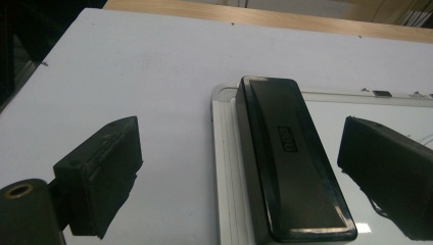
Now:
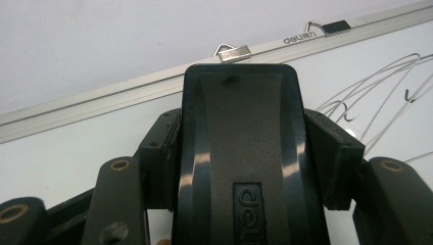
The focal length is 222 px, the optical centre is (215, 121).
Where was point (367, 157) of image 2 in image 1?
out of view
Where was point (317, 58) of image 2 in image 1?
[428, 110]
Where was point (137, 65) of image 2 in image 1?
[315, 84]
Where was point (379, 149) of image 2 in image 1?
out of view
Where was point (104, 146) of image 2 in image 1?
[316, 116]
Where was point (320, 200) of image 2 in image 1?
on the gripper
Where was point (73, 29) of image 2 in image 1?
[272, 54]
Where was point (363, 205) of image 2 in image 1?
on the gripper
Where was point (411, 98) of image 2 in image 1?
out of view
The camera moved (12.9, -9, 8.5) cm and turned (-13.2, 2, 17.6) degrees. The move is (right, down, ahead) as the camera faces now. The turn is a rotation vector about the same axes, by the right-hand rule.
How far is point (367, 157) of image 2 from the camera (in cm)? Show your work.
Same point in image 1: out of view, so can't triangulate
Estimated depth ≈ 10.5 cm
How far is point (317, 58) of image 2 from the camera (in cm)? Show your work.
Same point in image 1: (428, 110)
Lens distortion: small
With the camera's turn undone = (428, 110) rotated by (13.2, -2, -17.6) degrees = (407, -8)
Shift in x = 407 − 317 = 90 px
Pixels from centre = 407 − 215 = 192 px
Depth = (focal length × move right − pixels from centre × move ahead) ÷ shift = (222 × 12.9 − 192 × 8.5) ÷ 90 = (2863.8 − 1632) ÷ 90 = 1231.8 ÷ 90 = 13.7 cm
